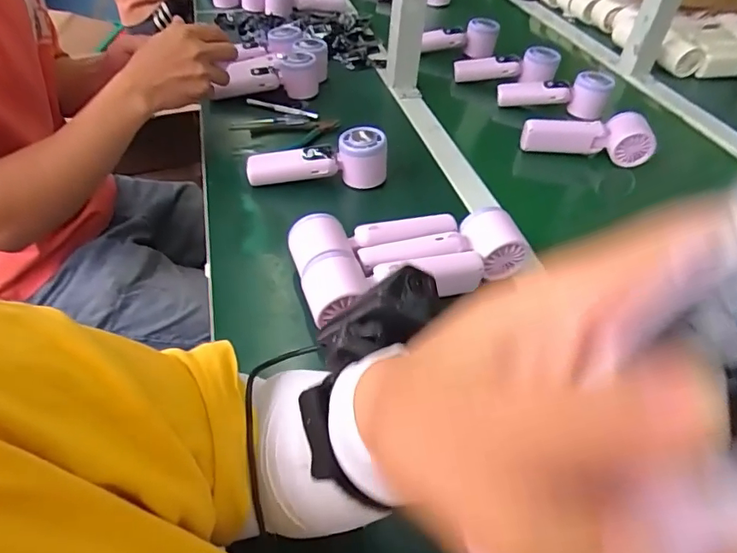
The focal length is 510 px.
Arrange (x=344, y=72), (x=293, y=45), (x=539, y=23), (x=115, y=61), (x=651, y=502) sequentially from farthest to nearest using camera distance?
1. (x=539, y=23)
2. (x=344, y=72)
3. (x=293, y=45)
4. (x=115, y=61)
5. (x=651, y=502)

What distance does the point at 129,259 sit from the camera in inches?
30.03

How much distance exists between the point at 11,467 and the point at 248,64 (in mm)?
767

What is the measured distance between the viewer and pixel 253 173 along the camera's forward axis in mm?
611

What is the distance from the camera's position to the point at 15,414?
7.07 inches

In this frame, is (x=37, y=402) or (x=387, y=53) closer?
(x=37, y=402)

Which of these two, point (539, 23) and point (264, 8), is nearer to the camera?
point (264, 8)

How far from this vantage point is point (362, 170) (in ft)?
2.037

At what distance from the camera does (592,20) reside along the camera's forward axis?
110.2cm

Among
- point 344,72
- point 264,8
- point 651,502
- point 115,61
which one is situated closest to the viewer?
point 651,502

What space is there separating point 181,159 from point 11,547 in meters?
1.267

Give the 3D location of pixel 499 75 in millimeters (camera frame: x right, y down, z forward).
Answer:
(220, -340, 872)

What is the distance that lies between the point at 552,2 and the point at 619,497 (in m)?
1.340

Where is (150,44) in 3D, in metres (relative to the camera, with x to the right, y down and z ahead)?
(-0.270, -0.288, 0.629)

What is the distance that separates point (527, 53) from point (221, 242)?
2.018 feet

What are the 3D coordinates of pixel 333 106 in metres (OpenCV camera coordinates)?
(-0.059, -0.278, 0.835)

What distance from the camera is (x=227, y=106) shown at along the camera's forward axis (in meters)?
0.784

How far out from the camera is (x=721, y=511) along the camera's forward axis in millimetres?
86

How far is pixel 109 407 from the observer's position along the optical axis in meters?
0.206

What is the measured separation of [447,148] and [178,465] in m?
0.665

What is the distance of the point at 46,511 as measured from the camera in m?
0.171

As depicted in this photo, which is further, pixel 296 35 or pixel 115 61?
pixel 296 35

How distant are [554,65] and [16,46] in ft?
2.581
